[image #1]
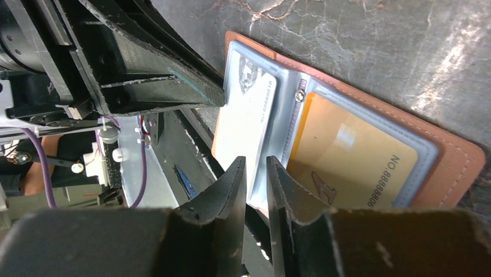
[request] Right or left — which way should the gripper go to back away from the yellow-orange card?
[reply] Left
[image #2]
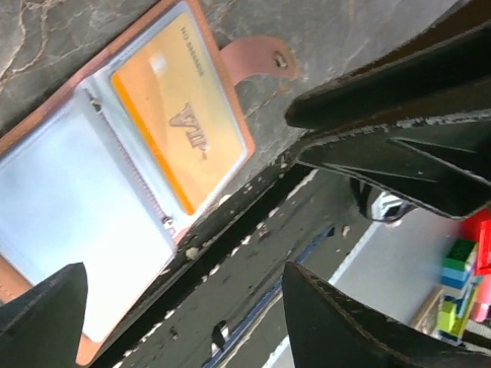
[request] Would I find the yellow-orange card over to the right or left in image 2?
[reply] Left
